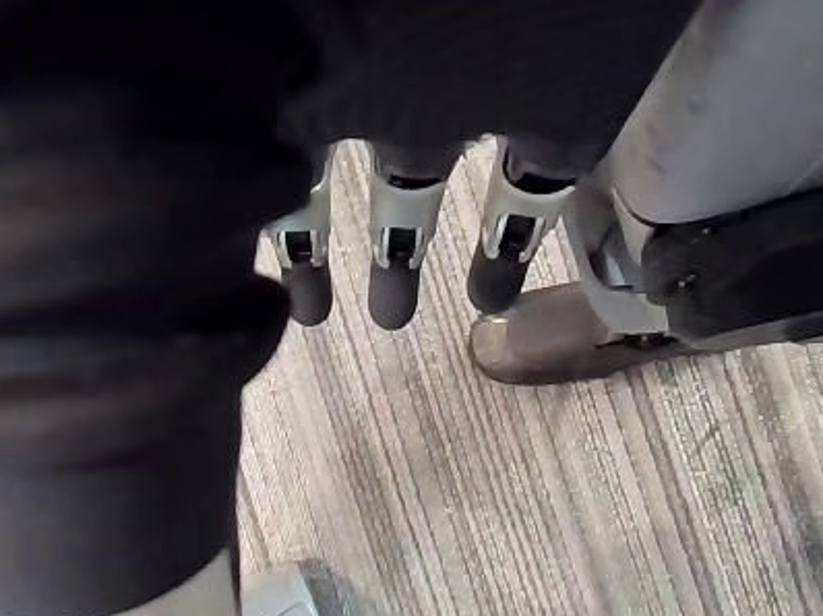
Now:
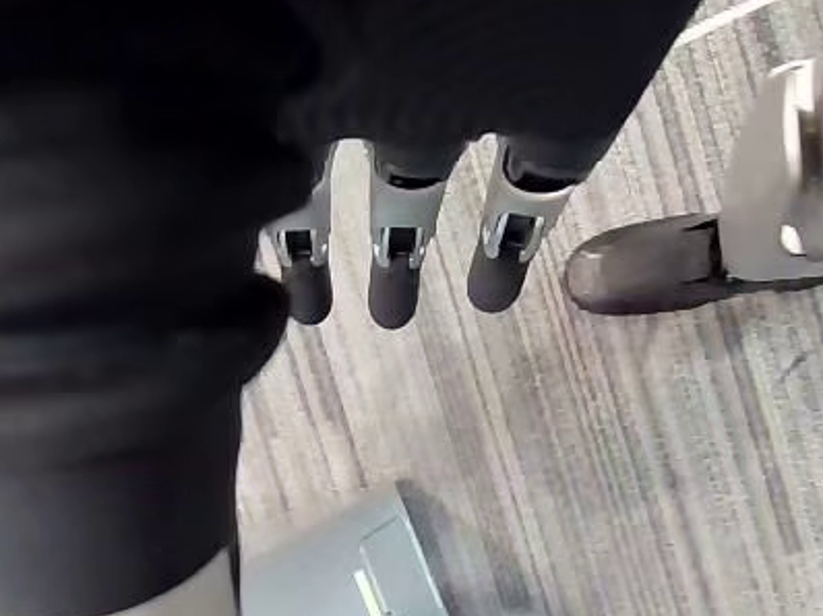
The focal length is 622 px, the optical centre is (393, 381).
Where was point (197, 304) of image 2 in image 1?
on the gripper
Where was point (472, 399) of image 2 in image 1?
[380, 471]
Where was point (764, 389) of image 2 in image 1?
[679, 460]
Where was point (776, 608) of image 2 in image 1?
out of view
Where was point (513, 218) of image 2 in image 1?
on the gripper
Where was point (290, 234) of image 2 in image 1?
on the gripper
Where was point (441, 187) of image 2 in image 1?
on the gripper
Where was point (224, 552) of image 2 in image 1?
on the gripper
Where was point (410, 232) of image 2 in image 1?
on the gripper
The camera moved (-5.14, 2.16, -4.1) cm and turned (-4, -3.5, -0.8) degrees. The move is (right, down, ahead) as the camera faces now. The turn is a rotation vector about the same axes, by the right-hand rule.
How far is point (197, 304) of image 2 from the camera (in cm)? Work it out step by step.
Same point in image 1: it moves with the camera, so can't triangulate
Estimated depth: about 5.2 cm
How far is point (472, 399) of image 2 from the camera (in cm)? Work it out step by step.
Same point in image 1: (380, 471)
Lens distortion: small
Without the rotation = (380, 471) rotated by (4, 3.5, 0.8) degrees = (417, 427)
Shift in x = 417 - 472 = -55 px
Pixels from centre = 417 - 393 = 24 px
Depth = (focal length * move right - pixels from centre * move ahead) / shift = (622 * (-5.14) - 24 * (-4.1)) / (-55) = (-3197.08 - (-98.4)) / (-55) = -3098.68 / (-55) = 56.3 cm
